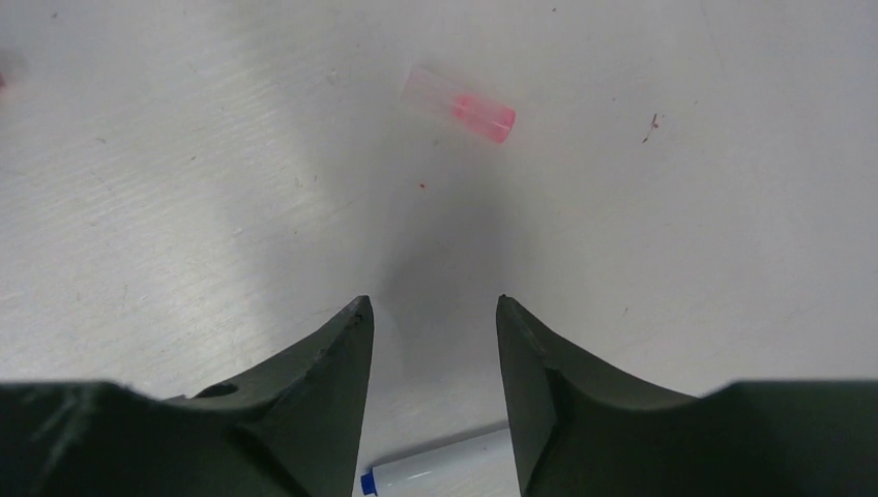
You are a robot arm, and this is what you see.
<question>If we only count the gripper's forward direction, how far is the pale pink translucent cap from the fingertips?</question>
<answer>61 millimetres.</answer>
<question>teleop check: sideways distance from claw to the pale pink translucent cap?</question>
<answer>Left 2 millimetres.</answer>
